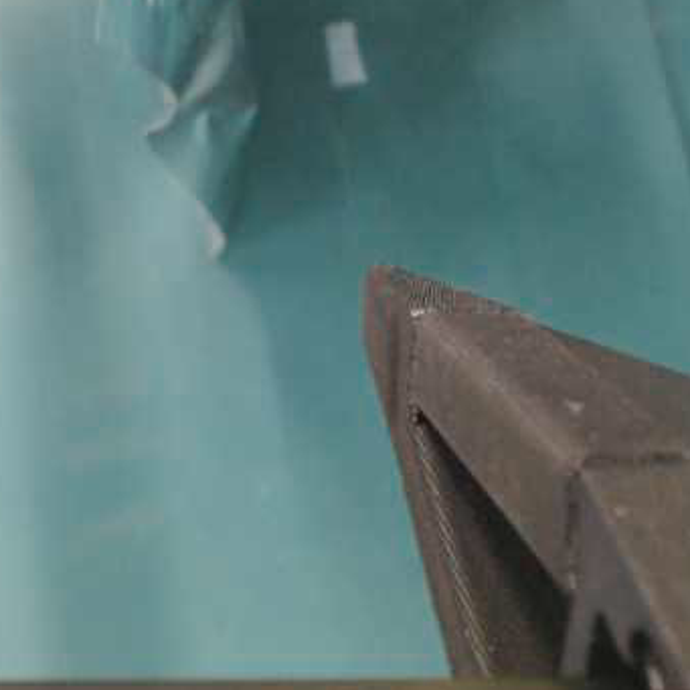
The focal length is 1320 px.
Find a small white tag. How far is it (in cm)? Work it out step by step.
Position in the image: (340, 35)
Edge pixels: (335, 22), (351, 87)
Size in the image = sqrt((351 - 335)**2 + (87 - 22)**2) = 67 px
Actual size ~ 2.0 cm
Distance = focal length * actual size / size in the image = 1320 * 2.0 / 67 = 39.4 cm
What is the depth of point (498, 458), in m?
0.10
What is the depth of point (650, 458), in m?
0.09
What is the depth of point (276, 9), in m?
0.38
